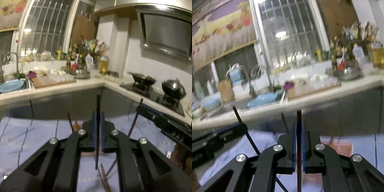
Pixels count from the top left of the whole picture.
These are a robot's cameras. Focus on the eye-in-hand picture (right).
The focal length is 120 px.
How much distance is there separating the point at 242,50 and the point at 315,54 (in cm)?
84.8

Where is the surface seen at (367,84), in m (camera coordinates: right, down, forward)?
(0.537, -0.081, 0.676)

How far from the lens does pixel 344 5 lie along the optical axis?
1.028m

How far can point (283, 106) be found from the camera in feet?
2.451

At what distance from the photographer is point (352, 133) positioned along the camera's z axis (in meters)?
0.793

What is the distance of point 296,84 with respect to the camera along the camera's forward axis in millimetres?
1106

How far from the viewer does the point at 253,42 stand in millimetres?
1204

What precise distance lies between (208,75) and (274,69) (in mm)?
939

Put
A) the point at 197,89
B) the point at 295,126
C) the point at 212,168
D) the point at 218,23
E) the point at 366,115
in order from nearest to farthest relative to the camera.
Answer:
the point at 295,126 → the point at 212,168 → the point at 366,115 → the point at 218,23 → the point at 197,89

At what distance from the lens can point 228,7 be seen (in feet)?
3.488

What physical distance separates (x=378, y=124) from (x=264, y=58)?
130.9 centimetres

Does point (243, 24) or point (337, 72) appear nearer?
point (337, 72)

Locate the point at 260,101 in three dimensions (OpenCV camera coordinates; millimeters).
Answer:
(-225, 44, 956)

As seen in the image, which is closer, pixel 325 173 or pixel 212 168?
pixel 325 173

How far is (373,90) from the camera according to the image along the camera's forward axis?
0.691 m

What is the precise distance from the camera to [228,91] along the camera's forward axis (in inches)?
50.31

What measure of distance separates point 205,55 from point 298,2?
1.405 metres
